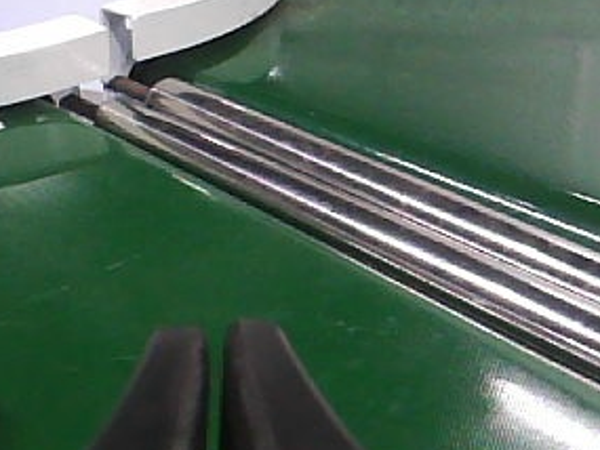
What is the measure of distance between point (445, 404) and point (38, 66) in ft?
1.15

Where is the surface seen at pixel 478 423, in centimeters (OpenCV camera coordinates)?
(6.3, 7.0, 38.2)

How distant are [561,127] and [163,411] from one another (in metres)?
0.57

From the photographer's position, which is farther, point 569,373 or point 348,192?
point 348,192

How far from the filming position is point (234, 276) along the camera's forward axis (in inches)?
18.22

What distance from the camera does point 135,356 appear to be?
1.340 feet

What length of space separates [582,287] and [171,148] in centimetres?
23.9

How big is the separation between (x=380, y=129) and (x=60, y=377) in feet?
0.97

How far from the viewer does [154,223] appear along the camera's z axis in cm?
50.2

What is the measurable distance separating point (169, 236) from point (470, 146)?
0.674 feet

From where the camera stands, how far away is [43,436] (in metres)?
0.37

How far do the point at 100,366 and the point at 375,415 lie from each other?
107 mm

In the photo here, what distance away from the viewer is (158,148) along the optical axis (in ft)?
1.94

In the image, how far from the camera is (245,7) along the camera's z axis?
2.460ft

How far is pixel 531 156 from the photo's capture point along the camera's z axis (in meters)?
0.60

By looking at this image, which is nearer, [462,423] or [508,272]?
[462,423]

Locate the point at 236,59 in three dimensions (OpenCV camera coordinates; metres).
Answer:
(-0.045, -0.118, 0.733)

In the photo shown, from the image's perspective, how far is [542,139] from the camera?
62.1 centimetres

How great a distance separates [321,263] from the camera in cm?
47.4

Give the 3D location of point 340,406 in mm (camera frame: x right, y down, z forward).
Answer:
(14, 66, 387)

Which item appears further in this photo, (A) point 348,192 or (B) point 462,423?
(A) point 348,192
